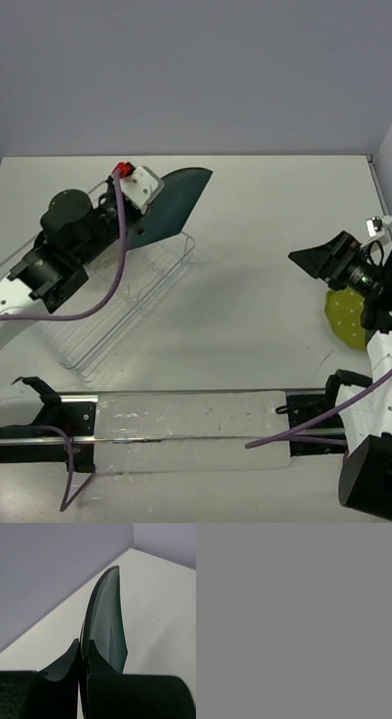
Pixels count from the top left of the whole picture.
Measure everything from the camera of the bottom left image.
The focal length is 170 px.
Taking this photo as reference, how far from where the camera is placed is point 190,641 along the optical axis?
472 mm

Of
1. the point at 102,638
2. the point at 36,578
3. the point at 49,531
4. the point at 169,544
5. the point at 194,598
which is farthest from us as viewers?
the point at 169,544

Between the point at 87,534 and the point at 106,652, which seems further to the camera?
the point at 87,534

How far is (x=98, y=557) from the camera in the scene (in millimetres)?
658

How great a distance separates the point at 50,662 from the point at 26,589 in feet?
0.784

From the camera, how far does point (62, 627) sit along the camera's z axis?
0.575 metres

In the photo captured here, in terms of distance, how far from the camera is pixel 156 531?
0.640 metres

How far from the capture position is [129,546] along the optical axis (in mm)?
762

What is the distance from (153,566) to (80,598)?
32.1cm

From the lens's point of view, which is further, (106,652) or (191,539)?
(191,539)

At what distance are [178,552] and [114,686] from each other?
730mm

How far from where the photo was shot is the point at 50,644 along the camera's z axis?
1.787 ft

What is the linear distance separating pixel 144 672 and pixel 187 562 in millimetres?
468

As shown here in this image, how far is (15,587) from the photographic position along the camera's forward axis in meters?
0.476

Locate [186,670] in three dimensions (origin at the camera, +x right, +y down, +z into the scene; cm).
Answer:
(22.7, 12.8, 42.9)

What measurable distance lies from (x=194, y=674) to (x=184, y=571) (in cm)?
39.0

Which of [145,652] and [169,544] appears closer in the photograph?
[145,652]

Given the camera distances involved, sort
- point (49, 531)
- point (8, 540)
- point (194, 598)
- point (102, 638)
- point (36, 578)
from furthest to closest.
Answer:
point (194, 598), point (36, 578), point (49, 531), point (8, 540), point (102, 638)

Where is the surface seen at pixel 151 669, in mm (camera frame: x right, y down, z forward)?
(142, 130, 445)

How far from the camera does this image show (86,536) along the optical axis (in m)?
0.564

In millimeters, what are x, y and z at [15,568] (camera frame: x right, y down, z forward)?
(-228, -146, 447)

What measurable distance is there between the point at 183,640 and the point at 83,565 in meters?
0.422

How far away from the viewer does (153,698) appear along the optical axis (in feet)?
0.103
